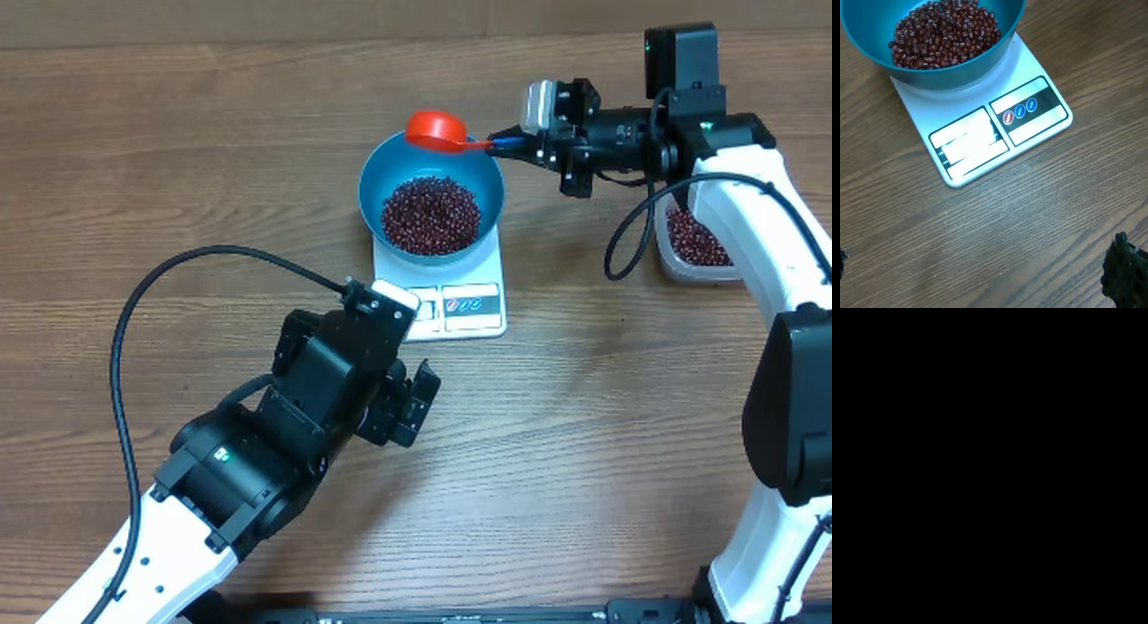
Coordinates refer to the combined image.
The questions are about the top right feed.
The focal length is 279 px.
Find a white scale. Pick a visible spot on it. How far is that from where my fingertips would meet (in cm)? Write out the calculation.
Where the fingertips would meet: pixel (975, 252), depth ≈ 9.5 cm
White scale: pixel (990, 128), depth ≈ 29.2 cm
Ahead = object depth - fingertip depth = 29.2 - 9.5 = 19.7 cm
Right of the fingertips ≈ 1.3 cm
Down from the fingertips ≈ -6.1 cm
Distance = √(ahead² + right² + down²) = √(19.7² + 1.3² + (-6.1)²) = 20.7 cm
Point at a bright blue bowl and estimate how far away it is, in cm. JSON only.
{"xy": [935, 39], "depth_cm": 29.2}
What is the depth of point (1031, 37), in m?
0.34
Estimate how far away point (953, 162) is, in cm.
28.5
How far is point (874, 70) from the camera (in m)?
0.35
